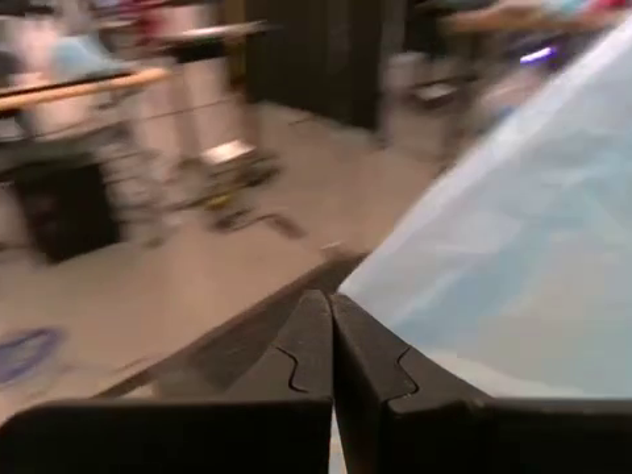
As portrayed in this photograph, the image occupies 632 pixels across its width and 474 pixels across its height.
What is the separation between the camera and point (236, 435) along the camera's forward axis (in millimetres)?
35

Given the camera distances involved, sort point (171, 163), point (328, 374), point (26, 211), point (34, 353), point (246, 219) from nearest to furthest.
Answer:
1. point (328, 374)
2. point (34, 353)
3. point (26, 211)
4. point (246, 219)
5. point (171, 163)

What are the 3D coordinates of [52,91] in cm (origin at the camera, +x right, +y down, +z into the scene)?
(-117.5, -64.7, 182.3)

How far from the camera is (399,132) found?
372.4cm

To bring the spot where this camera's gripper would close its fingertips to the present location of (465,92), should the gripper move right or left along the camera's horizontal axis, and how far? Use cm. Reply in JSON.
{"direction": "right", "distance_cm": 95.1}

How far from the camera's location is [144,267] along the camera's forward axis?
214.7 centimetres

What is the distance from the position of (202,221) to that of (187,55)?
1.025m

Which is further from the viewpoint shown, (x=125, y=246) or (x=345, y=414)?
(x=125, y=246)

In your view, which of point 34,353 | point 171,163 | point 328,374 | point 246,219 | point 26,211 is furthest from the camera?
point 171,163

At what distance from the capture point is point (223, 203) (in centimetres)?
272.5

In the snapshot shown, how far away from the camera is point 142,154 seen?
2403mm

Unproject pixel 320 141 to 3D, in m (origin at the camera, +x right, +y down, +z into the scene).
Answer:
(0.034, -0.805, 3.624)

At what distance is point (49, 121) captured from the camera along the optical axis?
89.62 inches

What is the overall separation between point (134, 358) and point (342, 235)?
1229 millimetres

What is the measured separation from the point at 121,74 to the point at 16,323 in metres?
1.241

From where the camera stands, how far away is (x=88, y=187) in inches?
83.61

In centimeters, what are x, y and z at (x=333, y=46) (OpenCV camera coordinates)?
(13.8, -152.0, 342.6)

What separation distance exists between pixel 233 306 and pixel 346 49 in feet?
7.908

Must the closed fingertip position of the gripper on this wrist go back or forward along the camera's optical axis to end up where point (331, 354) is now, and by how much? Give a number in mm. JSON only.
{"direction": "back", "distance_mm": 36}

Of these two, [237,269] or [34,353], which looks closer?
[34,353]

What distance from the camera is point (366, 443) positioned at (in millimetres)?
69

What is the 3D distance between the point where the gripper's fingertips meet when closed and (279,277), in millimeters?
1953

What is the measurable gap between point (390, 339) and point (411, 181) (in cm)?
293.4

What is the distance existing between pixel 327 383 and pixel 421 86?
4.189 meters

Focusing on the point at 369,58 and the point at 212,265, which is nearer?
the point at 212,265

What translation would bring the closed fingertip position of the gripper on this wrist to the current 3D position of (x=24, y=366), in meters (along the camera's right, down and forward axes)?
(-1.150, 0.490, 1.483)

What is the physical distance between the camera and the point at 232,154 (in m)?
3.033
